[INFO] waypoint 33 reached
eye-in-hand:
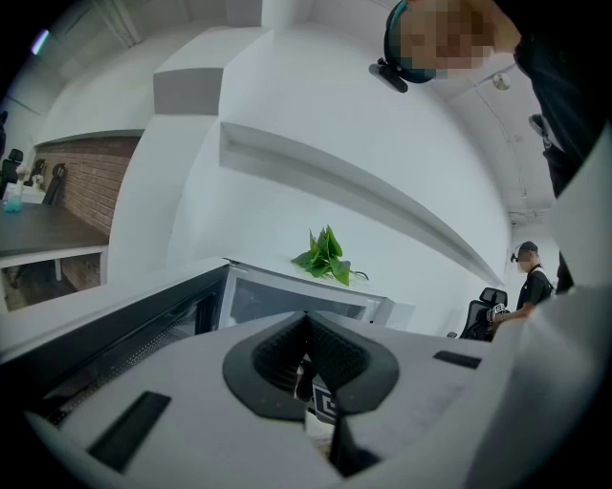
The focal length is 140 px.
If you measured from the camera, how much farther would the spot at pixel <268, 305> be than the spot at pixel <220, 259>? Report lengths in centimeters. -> 26.5
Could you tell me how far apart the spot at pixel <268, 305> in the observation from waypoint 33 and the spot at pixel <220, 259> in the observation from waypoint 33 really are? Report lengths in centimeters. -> 32.9
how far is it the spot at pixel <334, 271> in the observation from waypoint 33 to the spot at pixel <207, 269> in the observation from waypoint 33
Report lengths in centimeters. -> 22.9
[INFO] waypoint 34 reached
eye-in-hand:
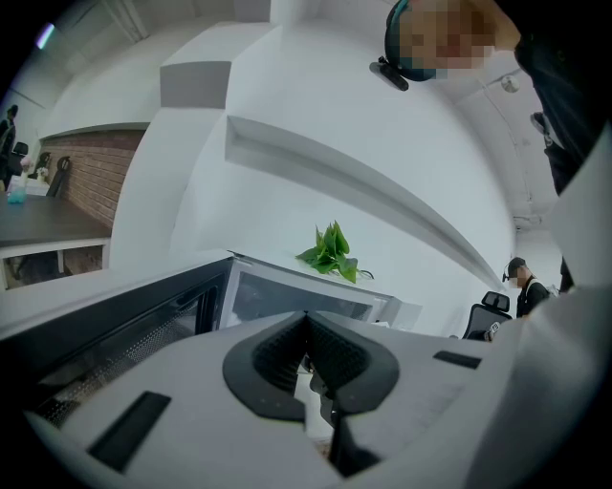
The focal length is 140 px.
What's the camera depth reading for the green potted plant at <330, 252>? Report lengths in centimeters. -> 32.6
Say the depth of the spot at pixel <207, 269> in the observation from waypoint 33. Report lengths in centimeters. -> 15.7
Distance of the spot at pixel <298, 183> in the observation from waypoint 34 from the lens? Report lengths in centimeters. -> 66.0
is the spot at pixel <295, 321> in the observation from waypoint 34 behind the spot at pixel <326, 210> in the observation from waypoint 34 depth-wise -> No
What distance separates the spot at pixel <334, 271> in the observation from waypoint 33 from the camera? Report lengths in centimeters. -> 29.4
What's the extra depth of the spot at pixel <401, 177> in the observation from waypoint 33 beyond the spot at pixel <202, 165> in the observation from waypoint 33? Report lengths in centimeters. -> 15.0
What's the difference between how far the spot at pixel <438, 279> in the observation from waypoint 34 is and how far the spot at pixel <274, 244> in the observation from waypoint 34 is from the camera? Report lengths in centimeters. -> 23.4
